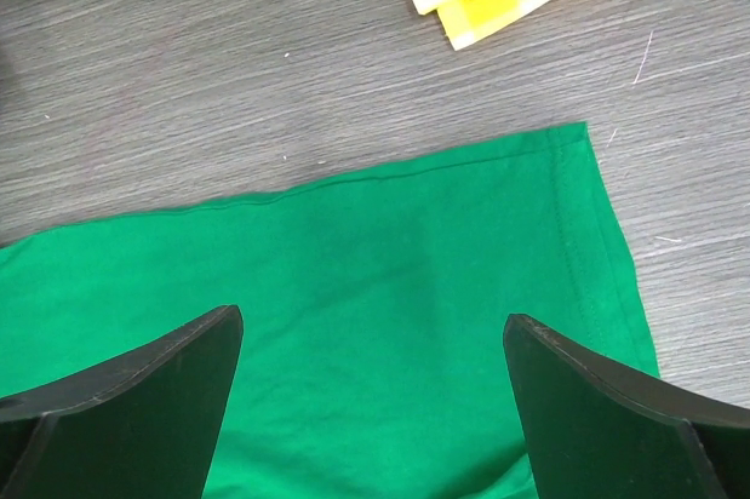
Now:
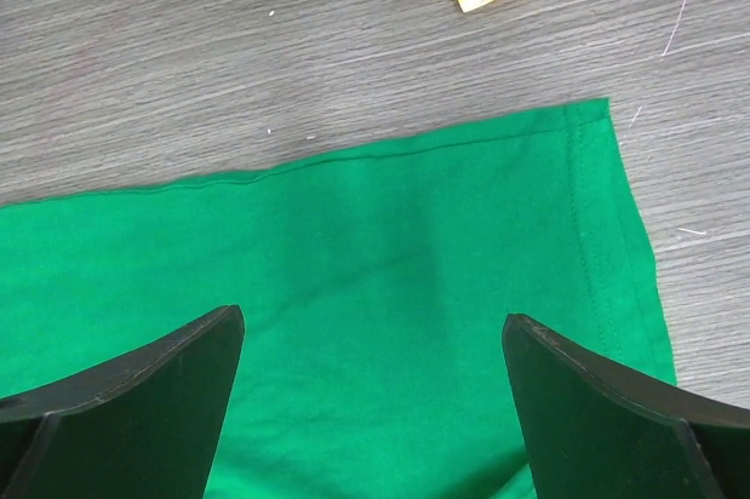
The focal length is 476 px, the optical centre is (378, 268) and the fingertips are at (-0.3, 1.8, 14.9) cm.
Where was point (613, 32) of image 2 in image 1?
[589, 63]
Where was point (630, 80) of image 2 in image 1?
[606, 105]
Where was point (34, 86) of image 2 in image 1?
[80, 123]
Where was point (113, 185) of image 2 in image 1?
[147, 208]
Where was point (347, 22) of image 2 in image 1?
[352, 61]
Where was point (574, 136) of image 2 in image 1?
[556, 156]
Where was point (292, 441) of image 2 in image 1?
[307, 438]
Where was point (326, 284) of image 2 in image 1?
[336, 292]
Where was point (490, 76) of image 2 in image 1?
[480, 105]
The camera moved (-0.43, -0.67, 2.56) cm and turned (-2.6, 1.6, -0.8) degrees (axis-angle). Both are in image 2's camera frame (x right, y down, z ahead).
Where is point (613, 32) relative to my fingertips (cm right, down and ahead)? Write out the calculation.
Match in image 1: (589, 63)
Lens distortion: small
With the camera's turn undone = (589, 63) rotated by (2.6, -1.6, 0.8) degrees = (580, 42)
Shift in x = 580 − 613 = -33 px
Pixels from centre = 580 − 378 = 202 px
Depth = (focal length × move right − pixels from centre × move ahead) ÷ shift = (476 × (-0.43) − 202 × 2.56) ÷ (-33) = (-204.68 − 517.12) ÷ (-33) = -721.8 ÷ (-33) = 21.9 cm
Right of the camera ≈ 11.0 cm
Down from the camera ≈ -11.0 cm
From the fingertips = (right, down, depth) − fingertips = (11.0, -11.0, 21.9) − (-0.3, 1.8, 14.9) = (11.3, -12.8, 7.0) cm
Is that point where the fingertips would close? no
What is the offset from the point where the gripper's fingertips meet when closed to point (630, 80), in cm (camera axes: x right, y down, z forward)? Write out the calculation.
Match in image 1: (606, 105)
Lens distortion: small
With the camera's turn undone = (606, 105) rotated by (2.6, -1.6, 0.8) degrees = (596, 86)
Shift in x = 596 − 630 = -34 px
Pixels from centre = 596 − 378 = 218 px
Depth = (focal length × move right − pixels from centre × move ahead) ÷ shift = (476 × (-0.43) − 218 × 2.56) ÷ (-34) = (-204.68 − 558.08) ÷ (-34) = -762.76 ÷ (-34) = 22.4 cm
Right of the camera ≈ 12.0 cm
Down from the camera ≈ -9.0 cm
From the fingertips = (right, down, depth) − fingertips = (12.0, -9.0, 22.4) − (-0.3, 1.8, 14.9) = (12.3, -10.8, 7.5) cm
Is that point where the fingertips would close? no
